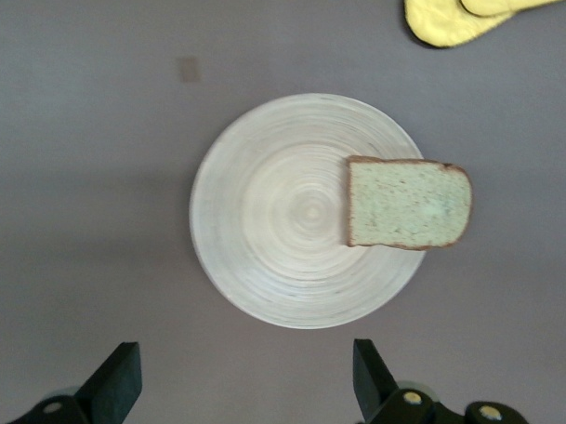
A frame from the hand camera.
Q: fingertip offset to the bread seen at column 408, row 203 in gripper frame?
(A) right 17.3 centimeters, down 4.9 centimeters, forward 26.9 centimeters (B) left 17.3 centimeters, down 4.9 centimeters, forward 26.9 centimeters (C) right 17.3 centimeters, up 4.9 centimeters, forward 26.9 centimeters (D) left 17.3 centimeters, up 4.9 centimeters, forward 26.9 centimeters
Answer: C
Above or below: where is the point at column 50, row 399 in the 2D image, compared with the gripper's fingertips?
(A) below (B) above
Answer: A
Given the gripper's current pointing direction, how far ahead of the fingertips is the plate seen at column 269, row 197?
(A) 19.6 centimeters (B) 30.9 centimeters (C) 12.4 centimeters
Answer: B
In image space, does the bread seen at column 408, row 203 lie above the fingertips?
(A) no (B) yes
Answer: B
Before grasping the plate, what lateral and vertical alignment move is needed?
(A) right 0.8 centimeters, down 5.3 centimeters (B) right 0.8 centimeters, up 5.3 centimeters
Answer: B
